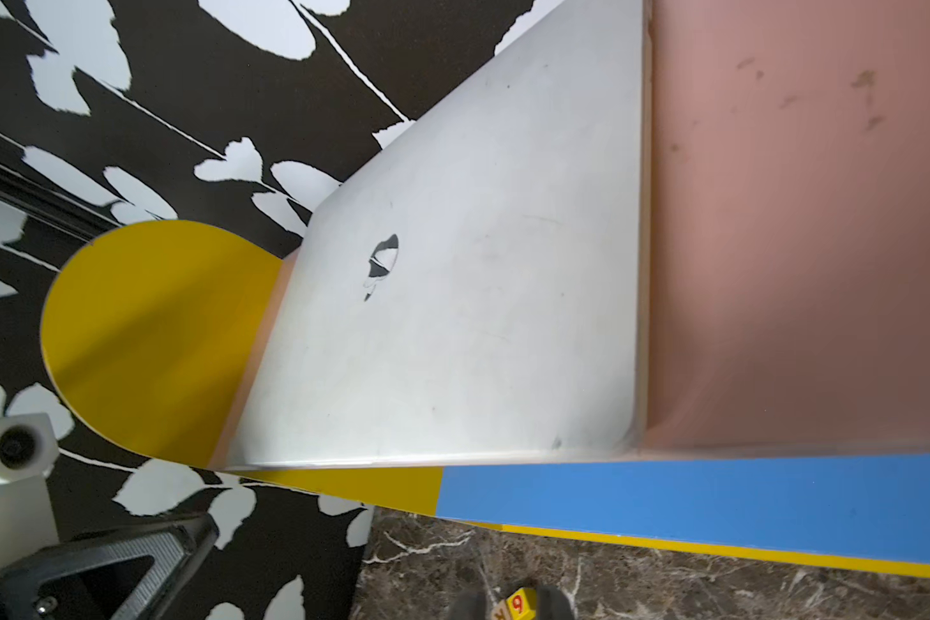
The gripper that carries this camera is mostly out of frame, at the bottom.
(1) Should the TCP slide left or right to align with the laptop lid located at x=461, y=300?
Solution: left
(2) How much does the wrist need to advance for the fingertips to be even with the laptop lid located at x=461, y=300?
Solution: 112 millimeters
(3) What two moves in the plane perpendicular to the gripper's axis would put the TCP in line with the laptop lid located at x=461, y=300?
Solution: left by 20 millimeters; up by 28 millimeters
